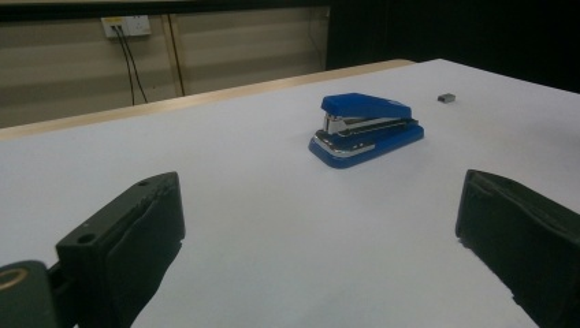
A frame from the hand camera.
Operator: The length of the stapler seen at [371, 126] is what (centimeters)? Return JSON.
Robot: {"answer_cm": 11.4}
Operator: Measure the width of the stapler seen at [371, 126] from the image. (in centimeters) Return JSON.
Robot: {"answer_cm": 6.9}
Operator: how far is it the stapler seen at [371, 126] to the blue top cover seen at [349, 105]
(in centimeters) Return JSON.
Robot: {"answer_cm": 4.7}
